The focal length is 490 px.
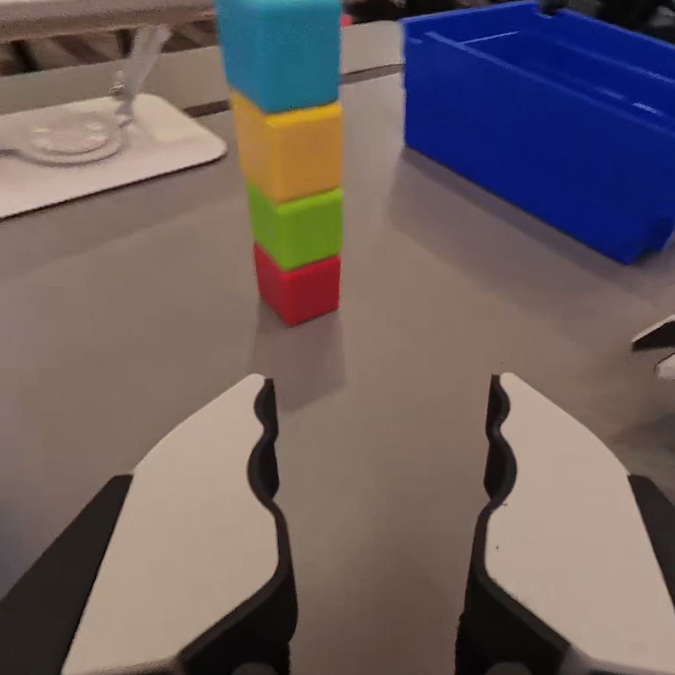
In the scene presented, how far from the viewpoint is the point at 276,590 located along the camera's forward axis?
6.6 centimetres

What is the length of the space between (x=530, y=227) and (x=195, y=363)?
30.7cm

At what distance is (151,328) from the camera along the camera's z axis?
32.5 cm

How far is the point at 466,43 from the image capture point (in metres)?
0.537

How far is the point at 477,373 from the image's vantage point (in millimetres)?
301

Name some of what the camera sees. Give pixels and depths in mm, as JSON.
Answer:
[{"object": "grey table", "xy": [59, 335], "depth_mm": 318}]

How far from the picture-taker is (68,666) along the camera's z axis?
0.190 feet

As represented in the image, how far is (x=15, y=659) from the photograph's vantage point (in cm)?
6.0

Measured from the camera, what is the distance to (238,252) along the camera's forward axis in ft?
1.273

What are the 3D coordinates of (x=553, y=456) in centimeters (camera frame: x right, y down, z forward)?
(4.3, 2.4, 8.8)

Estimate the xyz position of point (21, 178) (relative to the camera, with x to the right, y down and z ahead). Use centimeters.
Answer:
(-24.6, -11.7, 44.4)

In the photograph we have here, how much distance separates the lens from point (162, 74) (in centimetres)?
63.8
